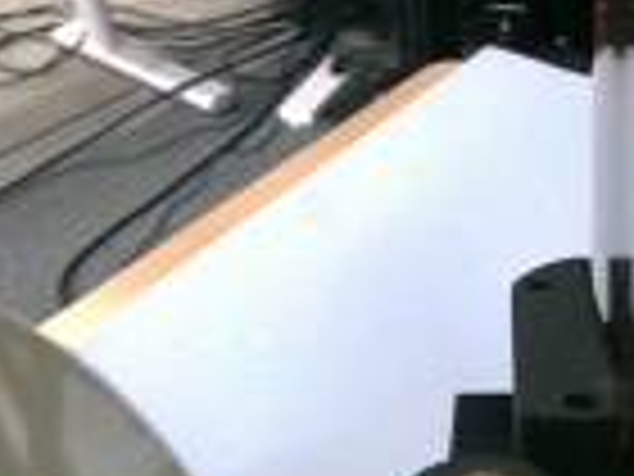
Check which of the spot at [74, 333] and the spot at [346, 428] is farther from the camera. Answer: The spot at [74, 333] is more distant.
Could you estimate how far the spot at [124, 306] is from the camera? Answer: Roughly 548mm from the viewpoint.
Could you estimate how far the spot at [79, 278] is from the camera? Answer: Maybe 1679mm.
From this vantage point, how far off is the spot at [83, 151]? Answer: Close to 1979mm.
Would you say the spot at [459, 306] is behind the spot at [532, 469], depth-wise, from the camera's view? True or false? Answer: True
